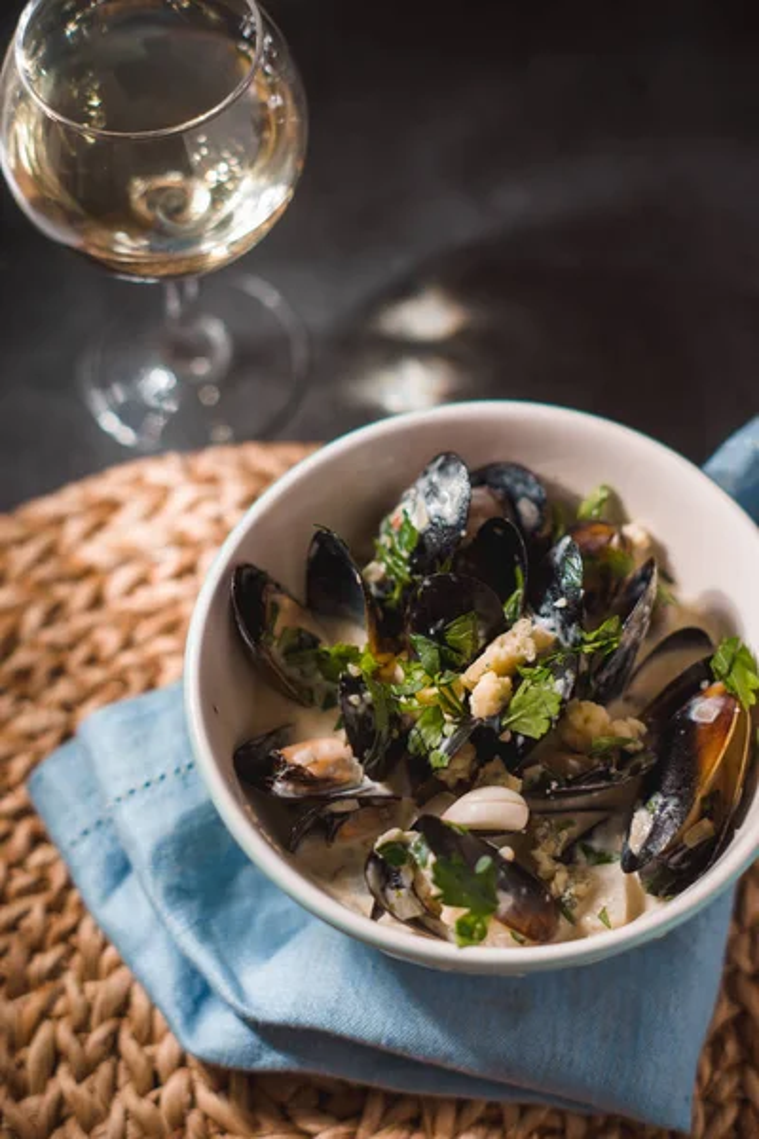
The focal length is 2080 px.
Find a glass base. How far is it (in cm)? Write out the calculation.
Position in the image: (198, 367)
Edges: (84, 395), (306, 340)
Size in pixels = √((306 - 84)² + (395 - 340)²) = 229 px
Real size ≈ 7.8 cm
Distance = focal length · real size / size in pixels = 2080 · 7.8 / 229 = 70.8 cm
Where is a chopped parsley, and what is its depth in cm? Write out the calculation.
Position in the image: (467, 895)
Edges: (458, 855), (479, 942)
Size in pixels = √((479 - 458)² + (942 - 855)²) = 89 px
Real size ≈ 1.9 cm
Distance = focal length · real size / size in pixels = 2080 · 1.9 / 89 = 44.4 cm
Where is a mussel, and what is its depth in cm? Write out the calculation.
Position in the image: (689, 784)
Edges: (659, 891), (716, 682)
Size in pixels = √((716 - 659)² + (891 - 682)²) = 217 px
Real size ≈ 4.8 cm
Distance = focal length · real size / size in pixels = 2080 · 4.8 / 217 = 46.0 cm
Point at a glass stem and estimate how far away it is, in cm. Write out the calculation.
Position in the image: (194, 335)
Edges: (175, 281), (211, 384)
Size in pixels = √((211 - 175)² + (384 - 281)²) = 109 px
Real size ≈ 3.7 cm
Distance = focal length · real size / size in pixels = 2080 · 3.7 / 109 = 70.6 cm
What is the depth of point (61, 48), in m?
0.563
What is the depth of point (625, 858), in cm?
45.9
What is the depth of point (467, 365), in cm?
70.7
